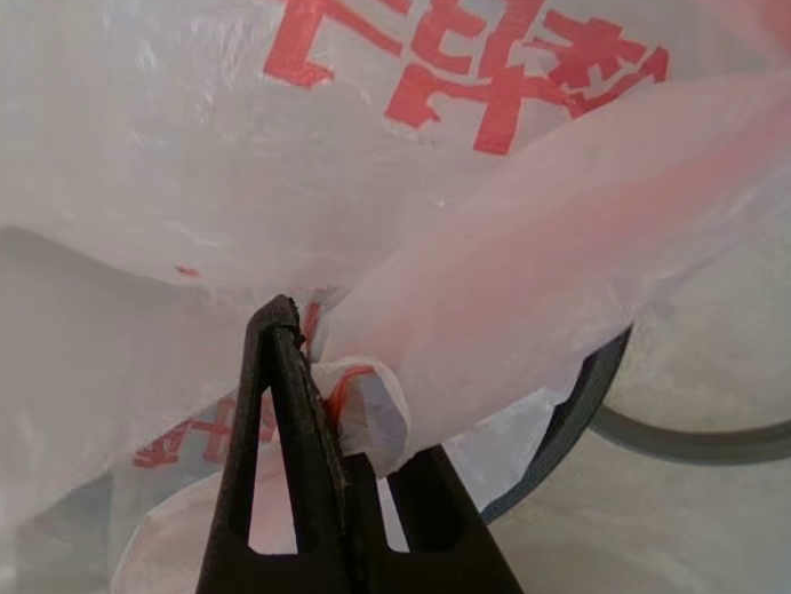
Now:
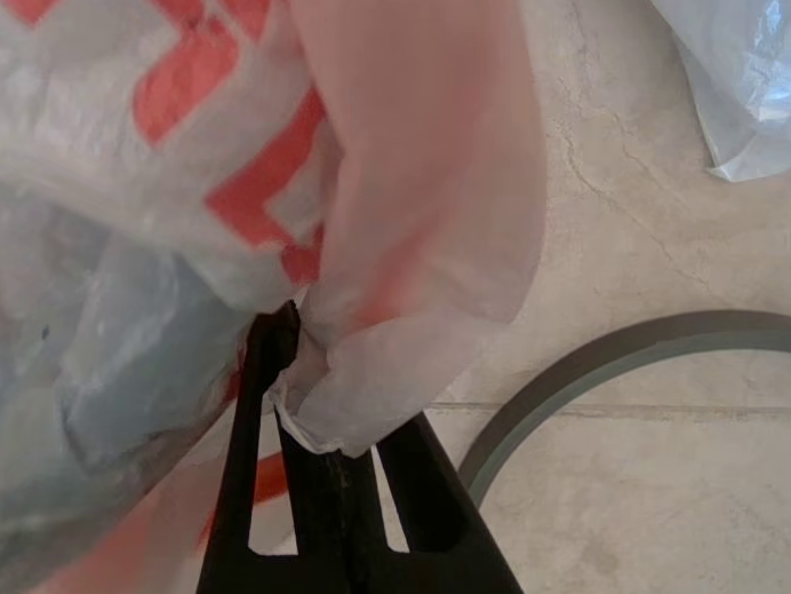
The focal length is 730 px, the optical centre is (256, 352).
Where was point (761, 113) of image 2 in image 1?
out of view
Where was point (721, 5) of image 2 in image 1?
out of view
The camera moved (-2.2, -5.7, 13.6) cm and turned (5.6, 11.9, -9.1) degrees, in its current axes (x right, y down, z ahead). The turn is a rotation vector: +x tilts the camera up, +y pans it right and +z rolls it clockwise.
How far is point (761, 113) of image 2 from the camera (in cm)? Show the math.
In image 1: out of view, so can't triangulate
Depth ≈ 24.7 cm
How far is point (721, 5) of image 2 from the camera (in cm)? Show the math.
In image 1: out of view, so can't triangulate
Depth ≈ 23.0 cm
